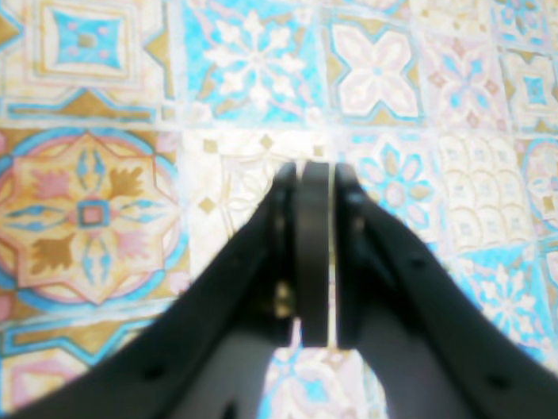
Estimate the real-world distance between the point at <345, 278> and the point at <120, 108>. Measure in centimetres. 17.6
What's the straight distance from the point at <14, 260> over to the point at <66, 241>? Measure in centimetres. 2.0
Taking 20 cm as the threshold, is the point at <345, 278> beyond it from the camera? No
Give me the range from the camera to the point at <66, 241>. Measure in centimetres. 20.5
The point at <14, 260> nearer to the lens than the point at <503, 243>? Yes
